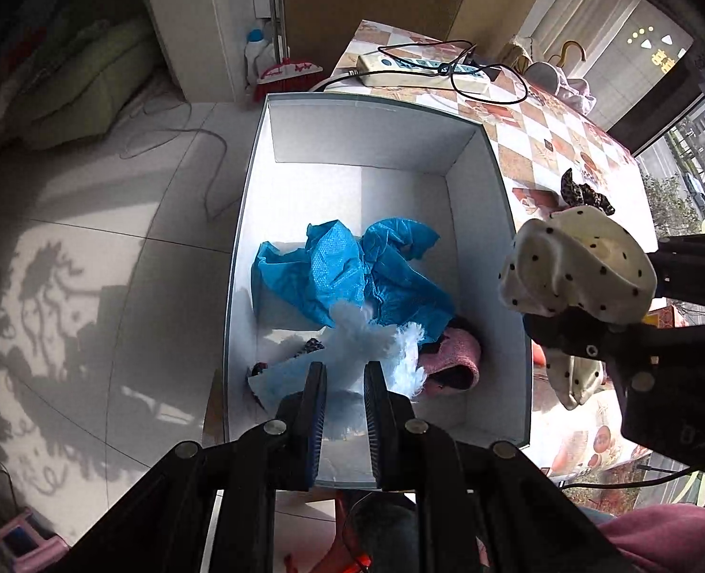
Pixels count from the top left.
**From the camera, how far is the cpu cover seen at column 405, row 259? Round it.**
Not in frame

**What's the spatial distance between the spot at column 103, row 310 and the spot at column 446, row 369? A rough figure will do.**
1051 mm

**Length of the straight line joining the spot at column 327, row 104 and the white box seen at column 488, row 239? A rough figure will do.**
184 mm

